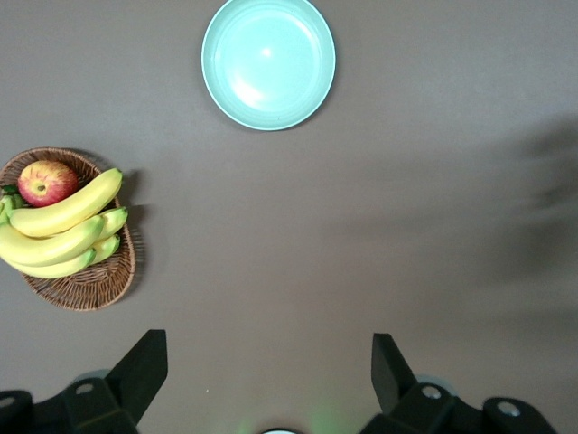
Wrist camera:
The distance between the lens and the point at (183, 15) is 20.6in.
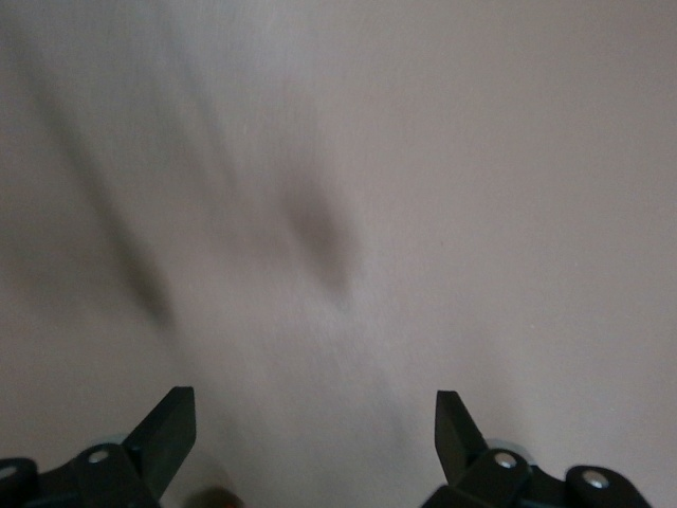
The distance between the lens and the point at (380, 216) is 8.3in.
